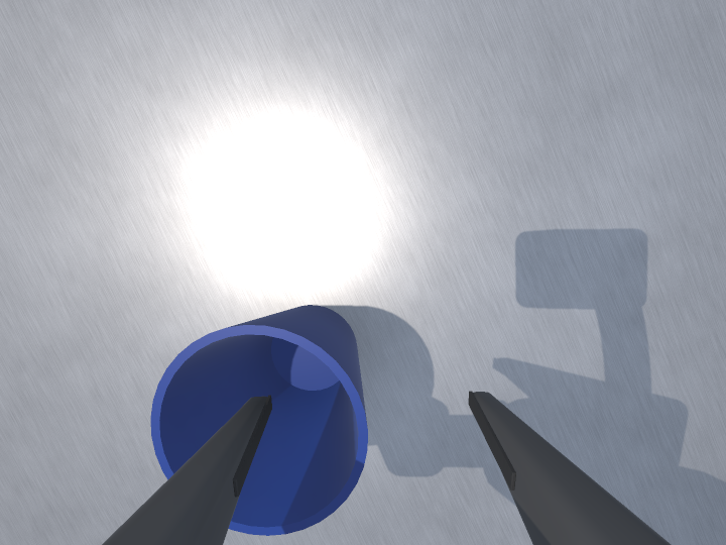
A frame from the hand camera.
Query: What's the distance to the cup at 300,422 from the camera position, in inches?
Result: About 6.6in.
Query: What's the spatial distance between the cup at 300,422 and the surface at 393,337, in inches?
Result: About 2.4in.
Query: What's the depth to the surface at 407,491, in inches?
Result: About 7.9in.
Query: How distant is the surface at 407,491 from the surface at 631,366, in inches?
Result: About 5.3in.
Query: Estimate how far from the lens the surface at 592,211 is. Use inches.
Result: About 7.0in.
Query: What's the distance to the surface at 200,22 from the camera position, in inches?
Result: About 7.1in.
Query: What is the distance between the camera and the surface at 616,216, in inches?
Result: About 7.0in.
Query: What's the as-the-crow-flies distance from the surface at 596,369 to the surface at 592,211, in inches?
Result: About 3.2in.
